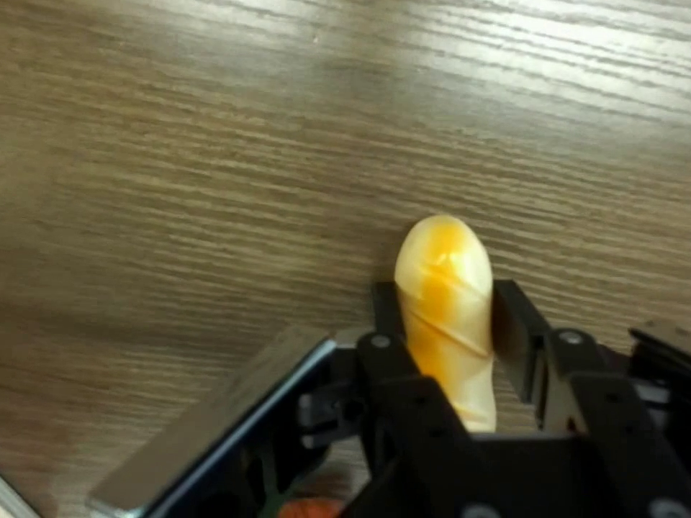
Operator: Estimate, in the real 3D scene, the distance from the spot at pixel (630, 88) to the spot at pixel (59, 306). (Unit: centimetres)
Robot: ~20cm.
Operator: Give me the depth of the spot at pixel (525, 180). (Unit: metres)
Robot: ~0.17m.
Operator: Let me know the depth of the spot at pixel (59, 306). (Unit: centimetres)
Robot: ~18cm.
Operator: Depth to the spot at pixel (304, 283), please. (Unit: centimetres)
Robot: ~18cm.
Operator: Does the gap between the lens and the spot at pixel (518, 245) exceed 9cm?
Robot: Yes.
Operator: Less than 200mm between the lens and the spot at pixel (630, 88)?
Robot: Yes.
